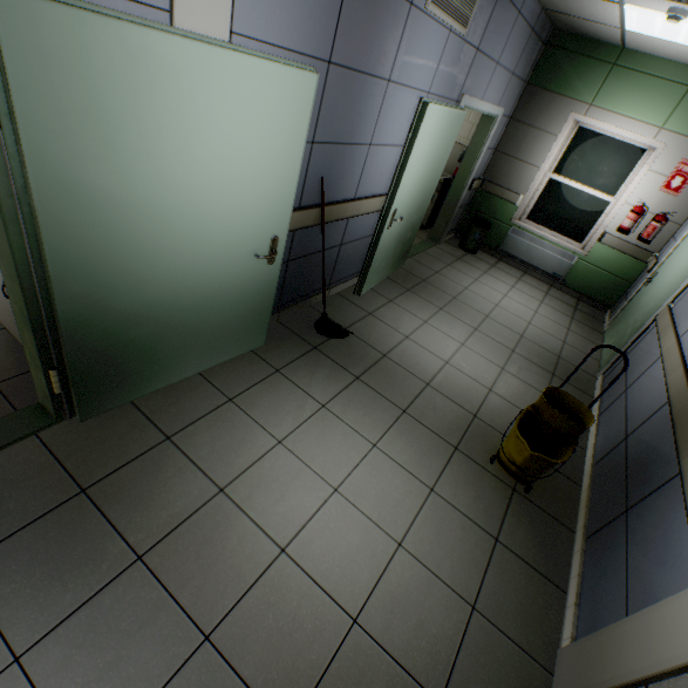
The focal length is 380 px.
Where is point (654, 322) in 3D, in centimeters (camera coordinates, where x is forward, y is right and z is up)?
(394, 329, 22)

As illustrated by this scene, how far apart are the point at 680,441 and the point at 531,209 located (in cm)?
543

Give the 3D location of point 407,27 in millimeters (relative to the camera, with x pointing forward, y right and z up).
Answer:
(2829, 486, 2419)

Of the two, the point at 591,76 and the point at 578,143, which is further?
the point at 578,143

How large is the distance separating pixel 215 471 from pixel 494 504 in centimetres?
194

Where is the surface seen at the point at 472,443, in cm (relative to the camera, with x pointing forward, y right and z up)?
(311, 107, -83)

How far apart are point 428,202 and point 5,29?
4.38 meters

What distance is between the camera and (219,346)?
285cm

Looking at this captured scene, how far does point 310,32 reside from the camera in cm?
217

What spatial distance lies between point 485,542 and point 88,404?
2627 millimetres

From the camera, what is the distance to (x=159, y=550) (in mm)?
1924

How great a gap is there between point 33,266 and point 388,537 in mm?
2334

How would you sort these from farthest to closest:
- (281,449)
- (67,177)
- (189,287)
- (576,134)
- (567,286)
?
(567,286) → (576,134) → (281,449) → (189,287) → (67,177)

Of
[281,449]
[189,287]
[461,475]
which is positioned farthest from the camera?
[461,475]

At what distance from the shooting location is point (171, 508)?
209 cm

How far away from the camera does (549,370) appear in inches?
172

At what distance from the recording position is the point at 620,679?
158 cm

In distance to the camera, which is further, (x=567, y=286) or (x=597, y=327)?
(x=567, y=286)

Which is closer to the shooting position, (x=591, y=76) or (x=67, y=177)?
(x=67, y=177)

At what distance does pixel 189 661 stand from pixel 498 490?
7.17ft

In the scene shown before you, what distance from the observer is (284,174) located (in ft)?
7.65

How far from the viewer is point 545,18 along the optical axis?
4951 millimetres

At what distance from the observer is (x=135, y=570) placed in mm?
1833
